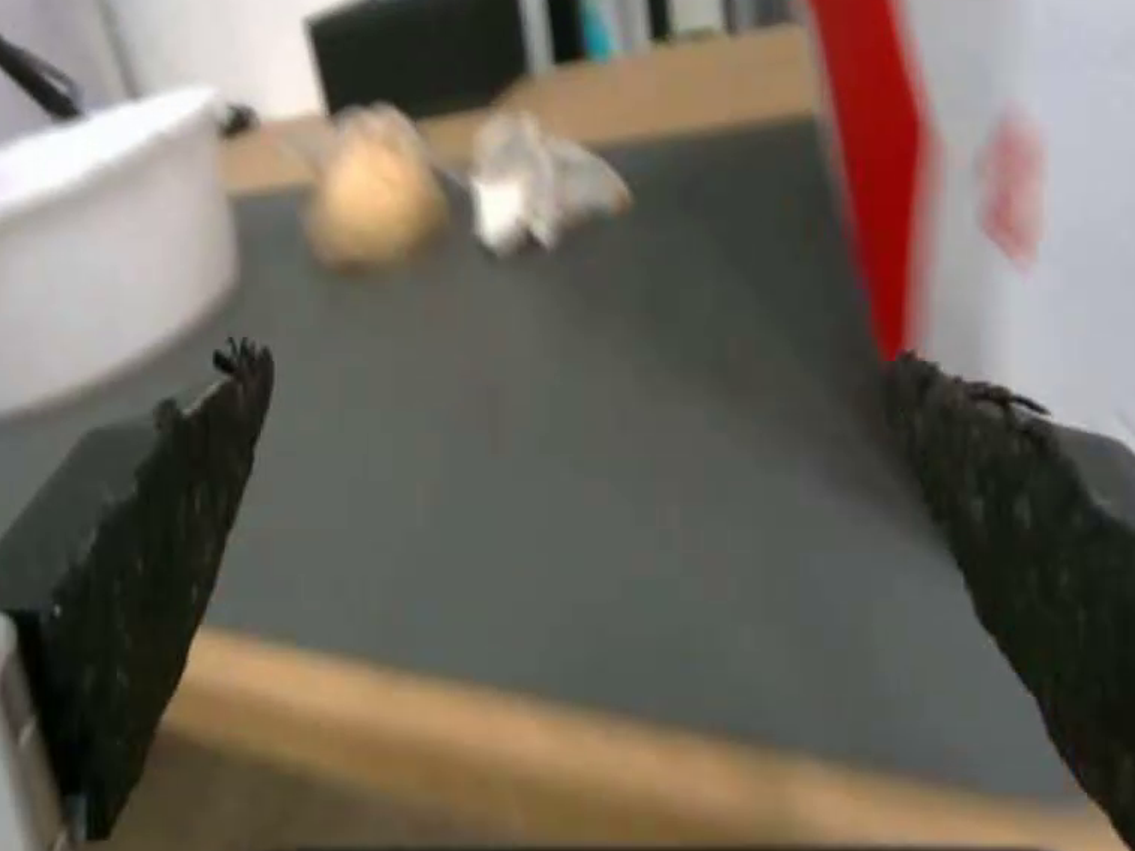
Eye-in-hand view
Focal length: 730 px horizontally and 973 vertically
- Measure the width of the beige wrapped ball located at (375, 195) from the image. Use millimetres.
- 81 millimetres.
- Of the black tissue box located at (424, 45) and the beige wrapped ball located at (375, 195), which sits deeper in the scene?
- The black tissue box.
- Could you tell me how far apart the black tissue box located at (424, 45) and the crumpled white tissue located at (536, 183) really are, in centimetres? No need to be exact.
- 37 centimetres.
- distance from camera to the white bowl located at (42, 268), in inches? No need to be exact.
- 15 inches.
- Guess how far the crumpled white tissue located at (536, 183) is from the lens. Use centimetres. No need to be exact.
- 42 centimetres.
